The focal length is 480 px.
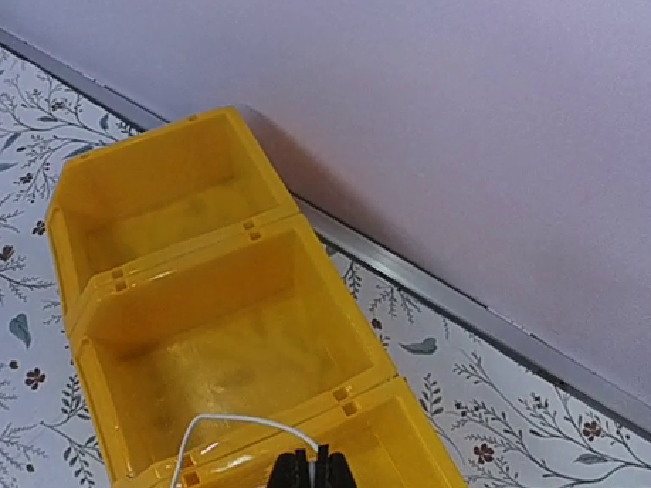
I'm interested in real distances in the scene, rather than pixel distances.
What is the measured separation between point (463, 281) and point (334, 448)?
17.0 centimetres

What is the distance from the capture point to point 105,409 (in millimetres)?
263

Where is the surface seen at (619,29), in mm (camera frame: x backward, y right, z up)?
(-180, 137, 97)

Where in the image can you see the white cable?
[223, 417]

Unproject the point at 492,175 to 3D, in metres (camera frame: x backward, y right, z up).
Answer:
(-0.289, 0.105, 0.042)

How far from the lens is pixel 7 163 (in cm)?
42.1

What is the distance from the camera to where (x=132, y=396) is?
0.302m

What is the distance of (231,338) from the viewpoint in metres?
0.337

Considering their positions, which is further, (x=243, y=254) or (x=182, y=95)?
(x=182, y=95)

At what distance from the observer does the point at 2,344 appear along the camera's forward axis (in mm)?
318

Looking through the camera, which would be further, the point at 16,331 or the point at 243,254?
the point at 16,331

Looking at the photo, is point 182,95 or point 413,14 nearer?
point 413,14

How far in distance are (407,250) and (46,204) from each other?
0.328m

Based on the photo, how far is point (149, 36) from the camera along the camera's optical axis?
393 millimetres

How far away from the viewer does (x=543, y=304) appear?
1.118ft

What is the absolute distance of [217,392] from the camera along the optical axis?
0.314 m

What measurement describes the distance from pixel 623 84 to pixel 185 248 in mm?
262

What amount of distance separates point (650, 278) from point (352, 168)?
229mm
